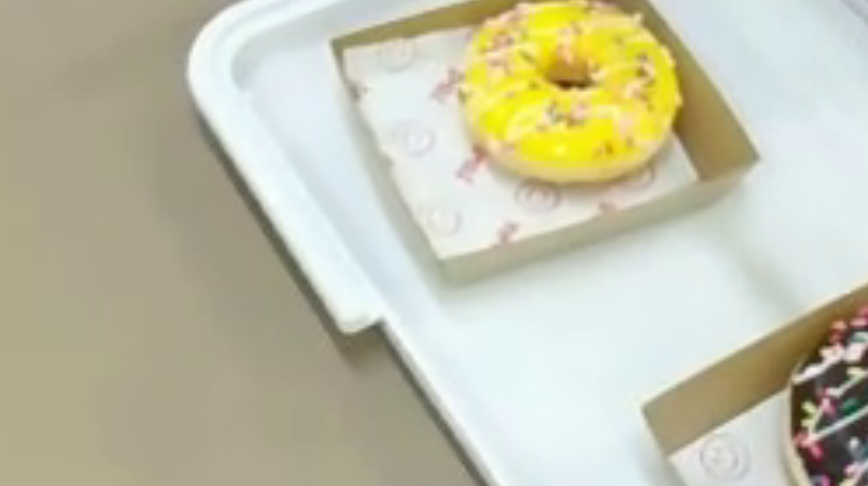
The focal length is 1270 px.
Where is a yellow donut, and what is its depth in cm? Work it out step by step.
Pixel: (568, 82)
Opposite edges: (460, 92), (677, 92)
Size in pixels = 677 - 460 = 217 px
True size ≈ 9.1 cm
Depth = focal length * true size / size in pixels = 1270 * 9.1 / 217 = 53.3 cm
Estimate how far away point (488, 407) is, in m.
0.464
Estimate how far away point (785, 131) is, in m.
0.553
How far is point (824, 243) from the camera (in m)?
0.517
